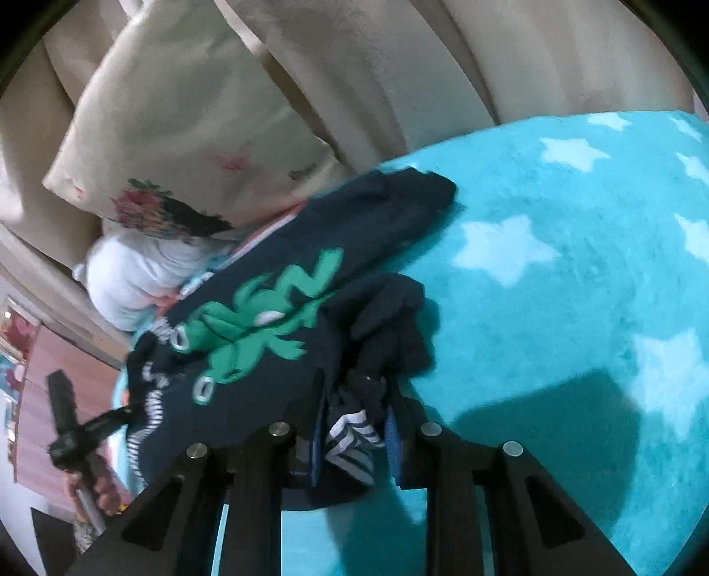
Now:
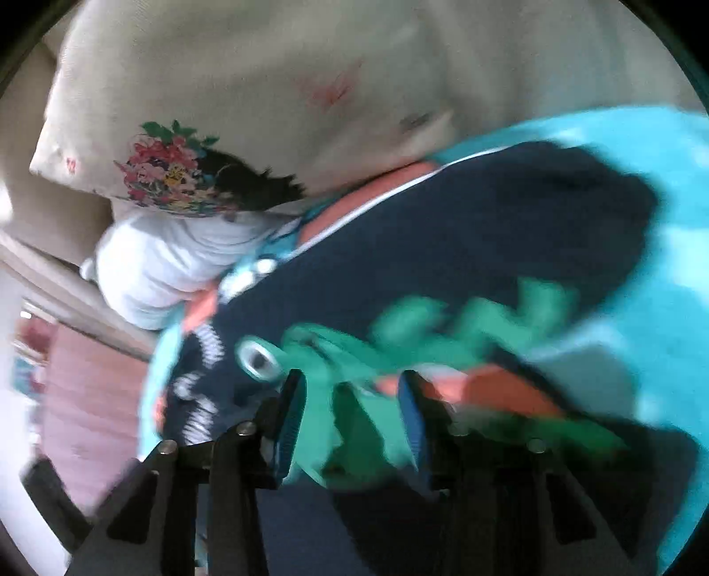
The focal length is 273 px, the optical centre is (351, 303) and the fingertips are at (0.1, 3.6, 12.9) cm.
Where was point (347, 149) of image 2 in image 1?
[253, 197]
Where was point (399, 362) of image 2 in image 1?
[248, 317]
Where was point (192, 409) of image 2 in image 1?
[150, 390]
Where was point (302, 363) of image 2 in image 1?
[199, 334]
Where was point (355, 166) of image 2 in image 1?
[262, 206]
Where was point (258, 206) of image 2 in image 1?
[203, 233]
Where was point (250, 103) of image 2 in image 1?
[188, 170]
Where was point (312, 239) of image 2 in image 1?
[234, 255]
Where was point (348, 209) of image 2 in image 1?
[259, 236]
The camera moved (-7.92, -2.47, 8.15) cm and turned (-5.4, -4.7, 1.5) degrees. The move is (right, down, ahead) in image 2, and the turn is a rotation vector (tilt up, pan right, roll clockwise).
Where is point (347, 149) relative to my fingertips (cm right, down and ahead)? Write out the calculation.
In image 1: (253, 197)
Lens distortion: too large to triangulate
Depth ≈ 16.2 cm
Right of the camera ≈ -0.3 cm
Down from the camera ≈ -10.3 cm
Offset = (right, down, depth) − fingertips = (-0.3, -10.3, 16.2) − (0.1, 3.6, 12.9) = (-0.4, -13.9, 3.3) cm
Between the fingers? no
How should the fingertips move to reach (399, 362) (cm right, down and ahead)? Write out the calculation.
In image 1: (248, 317)
Lens distortion: small
Corrected for the turn = (248, 317) rotated by (5.4, 4.7, -1.5) degrees = (273, 294)
Disparity in x = 273 − 399 = -126 px
Pixels from centre = 273 − 351 = -78 px
Depth = (focal length × move right − pixels from centre × move ahead) / disparity = (273 × (-7.92) − (-78) × 8.15) / (-126) = (-2162.16 − (-635.7)) / (-126) = -1526.46 / (-126) = 12.1 cm
Right of the camera = (x − centre x) × depth / focal length = (399 − 351) × 12.1 / 273 = 2.1 cm
Down from the camera = (y − centre y) × depth / focal length = (362 − 303) × 12.1 / 273 = 2.6 cm
Offset = (right, down, depth) − fingertips = (2.1, 2.6, 12.1) − (0.1, 3.6, 12.9) = (2.0, -1.0, -0.8) cm
Between the fingers? maybe
